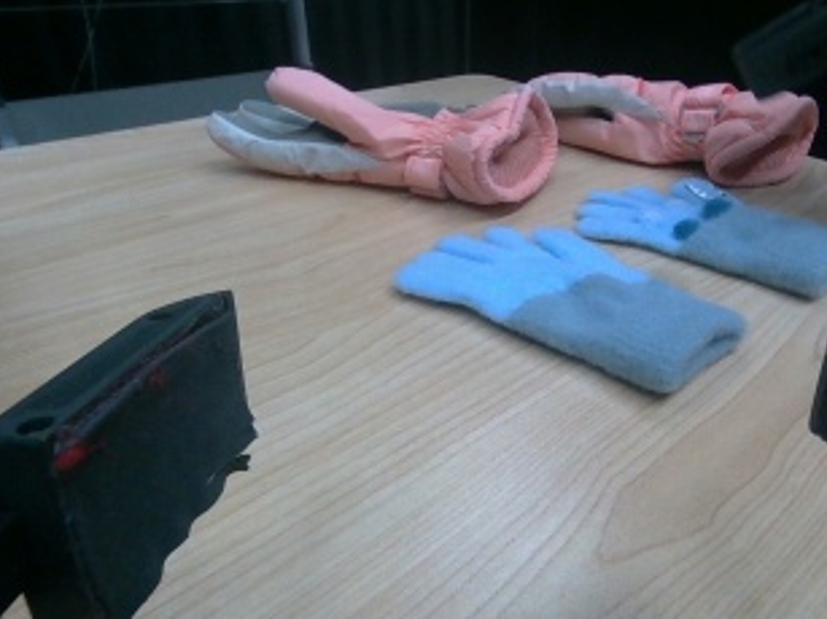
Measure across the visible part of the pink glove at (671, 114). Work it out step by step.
True size ≈ 5.2 cm
Endpoints: (665, 162), (676, 85)
Size in the image = √((676 − 665)² + (162 − 85)²) = 78 px
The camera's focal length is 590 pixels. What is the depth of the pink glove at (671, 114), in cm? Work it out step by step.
Distance = focal length × true size ÷ size in the image = 590 × 5.2 ÷ 78 = 39.3 cm
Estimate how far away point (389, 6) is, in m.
1.41
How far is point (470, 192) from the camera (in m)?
0.32
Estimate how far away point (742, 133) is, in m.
0.34
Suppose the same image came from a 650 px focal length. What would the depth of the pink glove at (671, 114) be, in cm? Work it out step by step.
Distance = focal length × true size ÷ size in the image = 650 × 5.2 ÷ 78 = 43.3 cm
